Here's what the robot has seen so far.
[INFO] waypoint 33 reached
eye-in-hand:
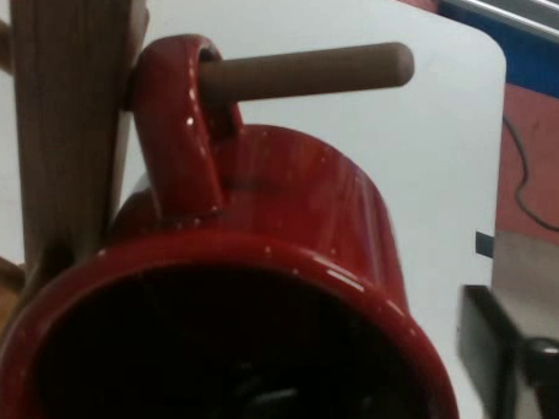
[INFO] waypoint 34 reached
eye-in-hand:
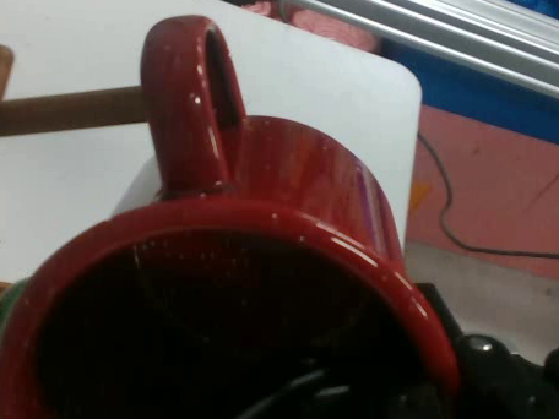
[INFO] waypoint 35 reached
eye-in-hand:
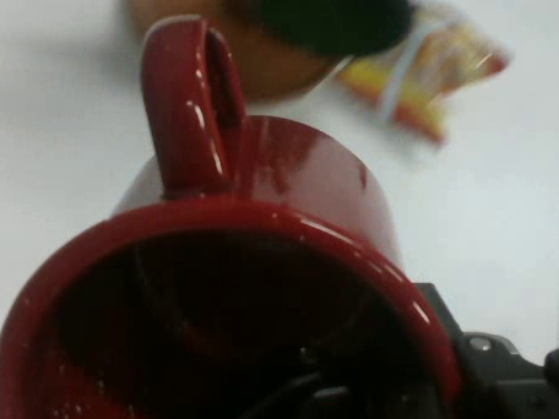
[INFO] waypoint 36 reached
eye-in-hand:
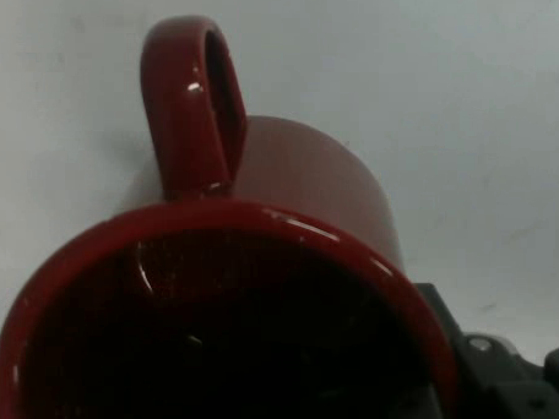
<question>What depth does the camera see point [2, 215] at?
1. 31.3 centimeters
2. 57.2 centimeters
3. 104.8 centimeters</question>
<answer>1</answer>
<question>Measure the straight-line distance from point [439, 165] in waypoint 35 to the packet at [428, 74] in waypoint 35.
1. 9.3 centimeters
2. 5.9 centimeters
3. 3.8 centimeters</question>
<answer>2</answer>
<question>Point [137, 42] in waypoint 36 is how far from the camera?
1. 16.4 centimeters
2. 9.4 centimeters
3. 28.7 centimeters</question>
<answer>3</answer>
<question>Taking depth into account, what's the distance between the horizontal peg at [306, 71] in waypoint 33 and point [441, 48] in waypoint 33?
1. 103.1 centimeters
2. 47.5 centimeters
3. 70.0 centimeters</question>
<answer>2</answer>
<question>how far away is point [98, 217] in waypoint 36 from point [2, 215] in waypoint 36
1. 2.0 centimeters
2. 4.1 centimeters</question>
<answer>2</answer>
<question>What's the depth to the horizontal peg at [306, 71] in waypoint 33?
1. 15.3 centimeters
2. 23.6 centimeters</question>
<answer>1</answer>
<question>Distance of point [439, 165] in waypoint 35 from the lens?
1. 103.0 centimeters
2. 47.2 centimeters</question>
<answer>2</answer>
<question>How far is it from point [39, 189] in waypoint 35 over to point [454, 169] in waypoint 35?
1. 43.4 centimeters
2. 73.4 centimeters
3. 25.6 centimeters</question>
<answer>3</answer>
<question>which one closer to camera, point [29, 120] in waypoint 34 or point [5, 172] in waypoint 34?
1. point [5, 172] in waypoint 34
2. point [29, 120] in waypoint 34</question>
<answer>2</answer>
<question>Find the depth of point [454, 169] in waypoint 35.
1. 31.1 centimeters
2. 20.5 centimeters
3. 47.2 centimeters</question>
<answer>3</answer>
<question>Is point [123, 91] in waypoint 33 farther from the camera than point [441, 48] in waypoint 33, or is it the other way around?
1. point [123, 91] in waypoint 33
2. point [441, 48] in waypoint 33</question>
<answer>2</answer>
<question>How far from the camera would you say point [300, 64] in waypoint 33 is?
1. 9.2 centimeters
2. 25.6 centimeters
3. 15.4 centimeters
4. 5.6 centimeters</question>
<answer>3</answer>
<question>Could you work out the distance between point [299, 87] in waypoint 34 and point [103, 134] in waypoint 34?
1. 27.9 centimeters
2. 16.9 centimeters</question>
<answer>2</answer>
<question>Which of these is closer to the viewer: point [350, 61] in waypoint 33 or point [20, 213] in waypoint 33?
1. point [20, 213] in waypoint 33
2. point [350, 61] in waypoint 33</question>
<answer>2</answer>
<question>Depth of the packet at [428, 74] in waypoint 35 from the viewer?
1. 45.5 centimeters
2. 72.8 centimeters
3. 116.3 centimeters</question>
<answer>1</answer>
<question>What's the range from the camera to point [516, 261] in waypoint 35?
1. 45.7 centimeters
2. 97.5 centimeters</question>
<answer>1</answer>
